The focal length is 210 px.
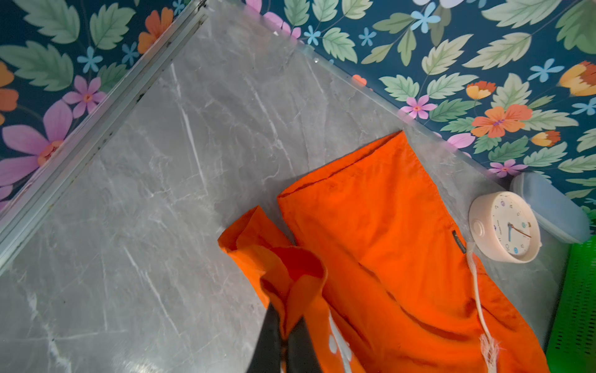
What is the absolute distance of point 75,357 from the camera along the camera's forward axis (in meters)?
0.226

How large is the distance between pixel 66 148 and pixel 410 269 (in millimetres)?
558

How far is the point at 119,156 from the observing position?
11.05 inches

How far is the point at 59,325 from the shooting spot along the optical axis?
22.9 cm

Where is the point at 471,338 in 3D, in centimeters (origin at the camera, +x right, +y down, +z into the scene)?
(31.1, 23.4, 34.8)

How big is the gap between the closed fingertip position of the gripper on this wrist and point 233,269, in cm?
21.0

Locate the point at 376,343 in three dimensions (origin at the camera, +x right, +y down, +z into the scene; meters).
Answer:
(0.133, 0.211, 0.304)

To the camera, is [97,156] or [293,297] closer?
[293,297]

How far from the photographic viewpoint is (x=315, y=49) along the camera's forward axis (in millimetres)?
424

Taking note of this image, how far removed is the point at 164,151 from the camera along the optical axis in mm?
296

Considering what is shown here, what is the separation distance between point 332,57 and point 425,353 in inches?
20.19

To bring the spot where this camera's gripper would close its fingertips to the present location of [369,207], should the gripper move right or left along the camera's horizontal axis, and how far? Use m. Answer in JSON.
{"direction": "right", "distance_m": 0.145}

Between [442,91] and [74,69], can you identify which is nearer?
[74,69]

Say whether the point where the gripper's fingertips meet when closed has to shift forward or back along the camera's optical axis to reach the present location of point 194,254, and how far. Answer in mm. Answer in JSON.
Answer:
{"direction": "forward", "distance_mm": 183}

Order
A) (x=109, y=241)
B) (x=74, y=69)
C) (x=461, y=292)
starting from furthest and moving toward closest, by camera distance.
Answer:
(x=461, y=292) > (x=74, y=69) > (x=109, y=241)

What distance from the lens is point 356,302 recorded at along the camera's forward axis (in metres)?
0.308

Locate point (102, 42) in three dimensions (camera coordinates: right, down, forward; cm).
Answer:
(-26.1, -19.7, 29.7)

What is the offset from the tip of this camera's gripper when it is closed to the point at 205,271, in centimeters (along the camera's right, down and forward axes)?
(-10.6, 5.1, 18.2)

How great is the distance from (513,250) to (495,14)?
370 mm

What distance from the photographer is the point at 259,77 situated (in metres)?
0.361

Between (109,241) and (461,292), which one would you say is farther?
(461,292)

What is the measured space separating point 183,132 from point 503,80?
1.678 feet

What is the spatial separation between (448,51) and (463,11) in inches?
2.00

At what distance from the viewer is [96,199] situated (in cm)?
26.3

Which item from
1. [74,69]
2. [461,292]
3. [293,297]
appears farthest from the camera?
[461,292]

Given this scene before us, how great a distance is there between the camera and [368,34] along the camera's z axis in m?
0.362

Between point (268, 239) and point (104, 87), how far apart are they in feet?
1.125
